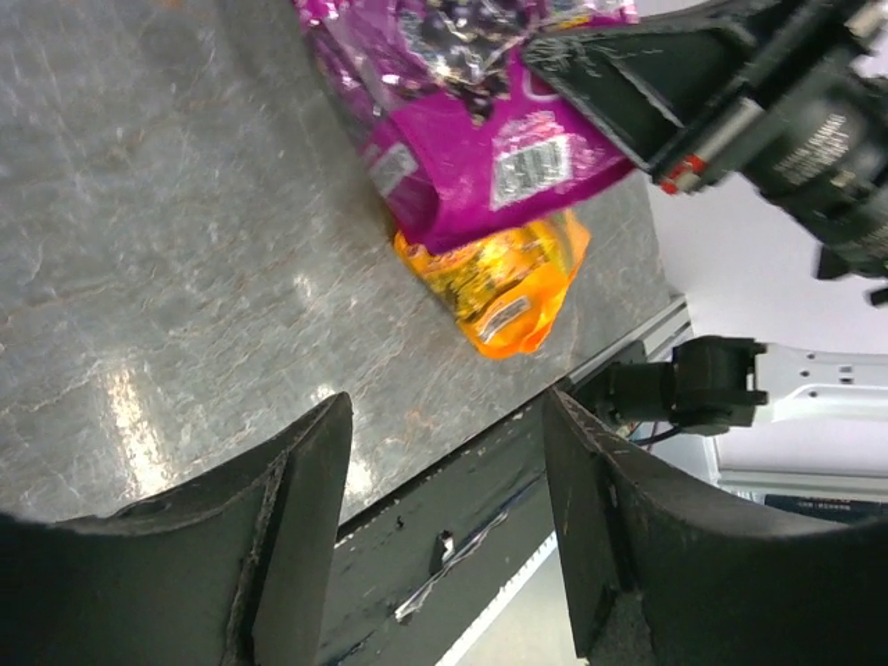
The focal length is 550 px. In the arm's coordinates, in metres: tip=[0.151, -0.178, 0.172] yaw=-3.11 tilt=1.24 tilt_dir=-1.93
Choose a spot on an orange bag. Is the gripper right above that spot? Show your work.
Orange bag: at (504, 283)
Spot straight below the gripper: (188, 417)
Error right in the image ≈ 0.186 m
Error up in the image ≈ 0.096 m
Image right, in the arm's axes = (cos(yaw), sin(yaw)) = (cos(-3.11), sin(-3.11)) = (-1.000, -0.032)
Image up, in the arm's axes = (-sin(yaw), cos(yaw)) = (0.032, -1.000)
Move = error right × image right + error up × image up = 0.186 × (-1.000, -0.032) + 0.096 × (0.032, -1.000) = (-0.183, -0.102) m
Goal = tip + move = (0.151, -0.178) + (-0.183, -0.102) = (-0.032, -0.280) m
Length of the move = √((-0.183)² + (-0.102)²) = 0.210 m
Lined up (within 0.02 m)? 0.210 ≥ 0.02, so no
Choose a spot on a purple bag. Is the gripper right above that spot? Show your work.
Purple bag: at (473, 151)
Spot straight below the gripper: (188, 417)
Error right in the image ≈ 0.061 m
Error up in the image ≈ 0.115 m
Image right, in the arm's axes = (cos(yaw), sin(yaw)) = (cos(-3.11), sin(-3.11)) = (-1.000, -0.032)
Image up, in the arm's axes = (-sin(yaw), cos(yaw)) = (0.032, -1.000)
Move = error right × image right + error up × image up = 0.061 × (-1.000, -0.032) + 0.115 × (0.032, -1.000) = (-0.057, -0.117) m
Goal = tip + move = (0.151, -0.178) + (-0.057, -0.117) = (0.094, -0.295) m
Length of the move = √((-0.057)² + (-0.117)²) = 0.130 m
Lined up (within 0.02 m)? 0.130 ≥ 0.02, so no
